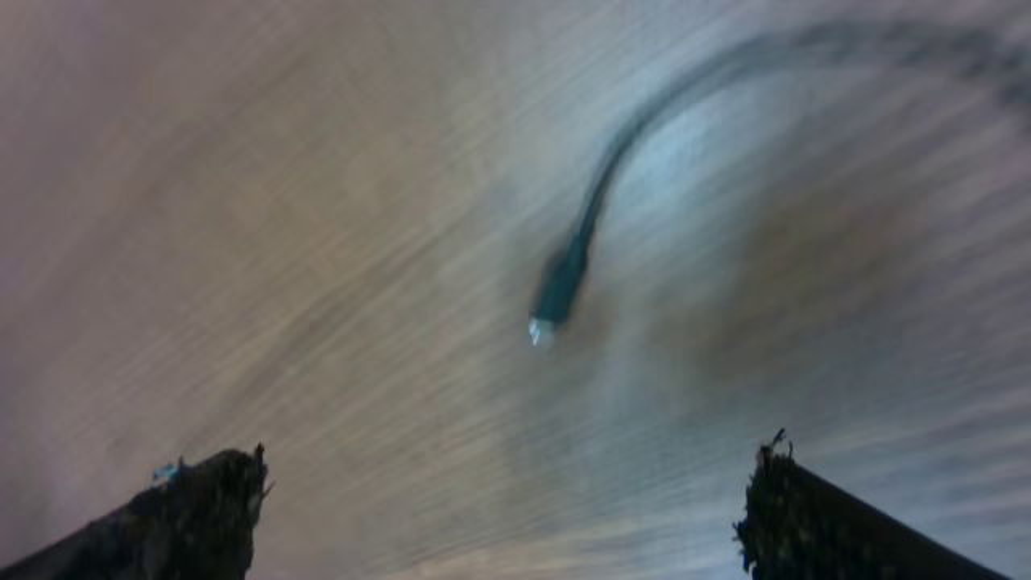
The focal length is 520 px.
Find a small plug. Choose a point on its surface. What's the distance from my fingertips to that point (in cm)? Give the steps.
Where the fingertips would meet: pixel (509, 479), depth ≈ 9.5 cm
Small plug: pixel (567, 266), depth ≈ 17.6 cm
Ahead = object depth - fingertip depth = 17.6 - 9.5 = 8.1 cm
Right of the fingertips ≈ 1.9 cm
Down from the fingertips ≈ -4.2 cm
Total distance = √(ahead² + right² + down²) = √(8.1² + 1.9² + (-4.2)²) = 9.3 cm
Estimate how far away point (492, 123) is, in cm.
17.7
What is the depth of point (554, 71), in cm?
16.7
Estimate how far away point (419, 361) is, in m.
0.205
